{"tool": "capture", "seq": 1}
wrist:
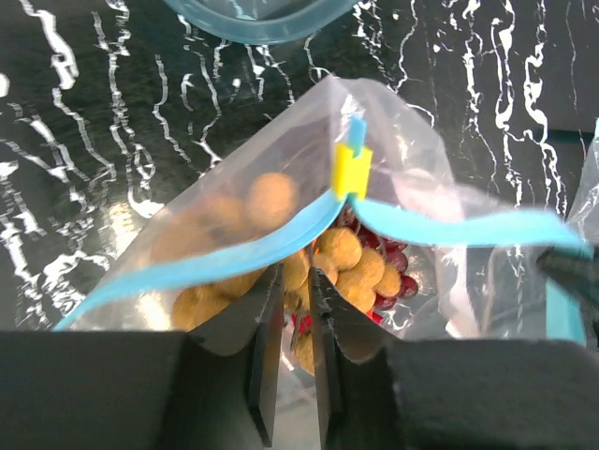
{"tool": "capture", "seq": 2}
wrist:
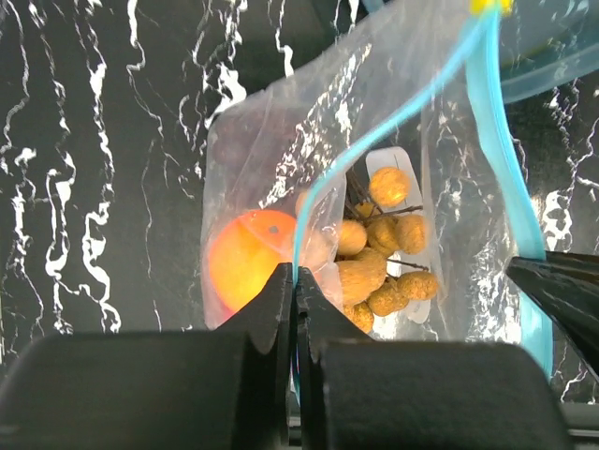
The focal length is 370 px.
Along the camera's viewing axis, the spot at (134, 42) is 33.1 cm out.
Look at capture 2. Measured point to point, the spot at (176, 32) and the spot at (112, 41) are 6.0 cm apart.
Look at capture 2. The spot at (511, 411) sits 3.0 cm from the camera.
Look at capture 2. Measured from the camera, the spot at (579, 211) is 32.8 cm away.
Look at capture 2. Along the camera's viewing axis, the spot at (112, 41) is 33.2 cm out.
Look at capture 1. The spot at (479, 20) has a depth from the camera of 34.4 cm.
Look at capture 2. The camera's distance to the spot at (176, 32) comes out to 32.8 cm.
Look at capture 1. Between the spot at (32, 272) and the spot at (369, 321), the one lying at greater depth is the spot at (32, 272).
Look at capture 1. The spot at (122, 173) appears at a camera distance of 28.0 cm.
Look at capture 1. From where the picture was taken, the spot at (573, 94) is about 38.7 cm away.
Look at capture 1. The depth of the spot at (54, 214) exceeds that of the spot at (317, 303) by 16.8 cm.
